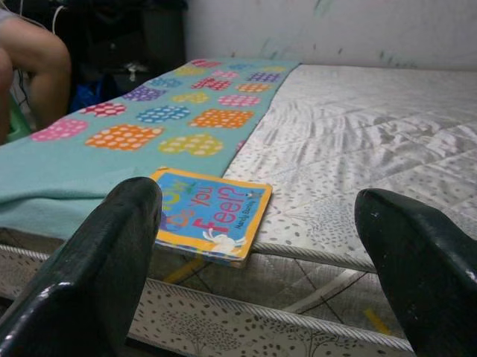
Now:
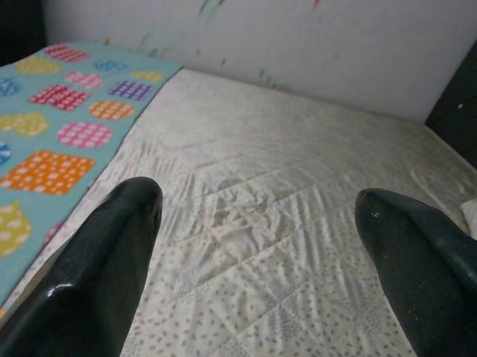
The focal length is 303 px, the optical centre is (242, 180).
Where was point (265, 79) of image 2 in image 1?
[386, 59]
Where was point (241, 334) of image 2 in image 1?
[456, 206]
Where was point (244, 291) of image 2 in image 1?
[441, 180]
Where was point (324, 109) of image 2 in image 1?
[462, 75]
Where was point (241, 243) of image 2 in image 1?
[419, 152]
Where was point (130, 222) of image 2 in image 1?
on the gripper
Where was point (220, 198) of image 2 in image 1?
[380, 128]
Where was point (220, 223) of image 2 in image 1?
[388, 142]
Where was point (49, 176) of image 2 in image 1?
[222, 120]
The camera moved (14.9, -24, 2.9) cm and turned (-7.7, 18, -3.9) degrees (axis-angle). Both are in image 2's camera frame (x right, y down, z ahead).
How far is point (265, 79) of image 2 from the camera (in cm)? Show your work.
In image 1: (386, 59)
Lens distortion: small
Corrected for the turn = (386, 59) rotated by (7.7, -18, 3.9) degrees = (295, 30)
Disparity in y = 30 − 79 = -49 px
Pixels from centre = 30 − 180 = -150 px
Depth = (focal length × move down − pixels from centre × move ahead) / disparity = (303 × (-24) − (-150) × 2.9) / (-49) = (-7272 − (-435)) / (-49) = -6837 / (-49) = 139.5 cm
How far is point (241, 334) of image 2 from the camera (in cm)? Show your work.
In image 1: (456, 206)
Lens distortion: small
Corrected for the turn = (456, 206) rotated by (7.7, -18, 3.9) degrees = (335, 174)
Disparity in y = 174 − 334 = -160 px
Pixels from centre = 174 − 180 = -6 px
Depth = (focal length × move down − pixels from centre × move ahead) / disparity = (303 × (-24) − (-6) × 2.9) / (-160) = (-7272 − (-17.4)) / (-160) = -7254.6 / (-160) = 45.3 cm
